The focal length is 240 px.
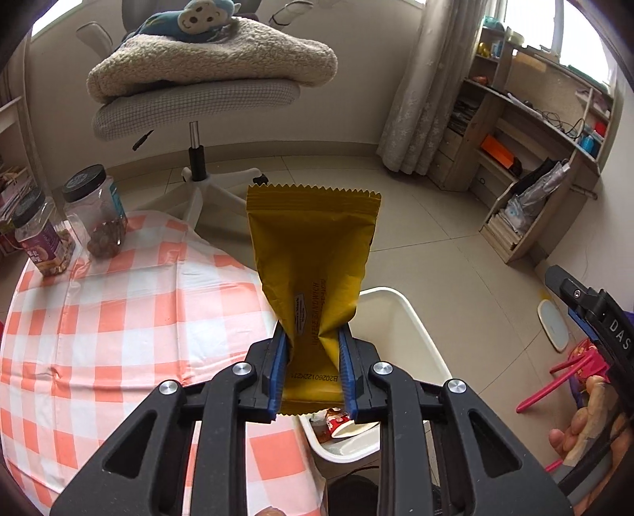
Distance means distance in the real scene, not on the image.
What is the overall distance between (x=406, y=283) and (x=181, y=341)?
2.263 feet

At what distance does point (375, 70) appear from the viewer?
3.230 feet

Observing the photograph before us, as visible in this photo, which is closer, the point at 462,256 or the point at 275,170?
the point at 462,256

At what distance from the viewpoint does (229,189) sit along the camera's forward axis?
0.939 m

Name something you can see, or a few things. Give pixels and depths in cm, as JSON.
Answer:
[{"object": "orange-and-white checked cloth", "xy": [118, 316], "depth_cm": 28.4}, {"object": "white trash bin", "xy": [400, 309], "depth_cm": 38.7}, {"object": "yellow snack wrapper", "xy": [314, 254], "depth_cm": 10.6}]

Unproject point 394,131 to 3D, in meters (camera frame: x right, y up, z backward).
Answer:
(0.430, 0.684, -1.095)

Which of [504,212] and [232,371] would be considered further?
[504,212]

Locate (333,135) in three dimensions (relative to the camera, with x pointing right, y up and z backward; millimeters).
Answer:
(122, 724, -1253)

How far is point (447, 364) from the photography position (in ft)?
1.938

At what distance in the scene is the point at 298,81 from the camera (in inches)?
17.56

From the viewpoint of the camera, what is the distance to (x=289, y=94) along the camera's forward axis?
1.420 ft

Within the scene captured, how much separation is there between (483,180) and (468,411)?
5.902 feet

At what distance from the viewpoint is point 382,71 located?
0.995 meters

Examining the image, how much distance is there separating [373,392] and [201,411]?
0.056m

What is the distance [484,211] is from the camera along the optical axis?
1254 millimetres

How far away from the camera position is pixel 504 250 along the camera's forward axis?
940mm

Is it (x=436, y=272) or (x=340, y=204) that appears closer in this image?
(x=340, y=204)

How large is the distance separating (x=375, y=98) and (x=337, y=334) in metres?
1.443
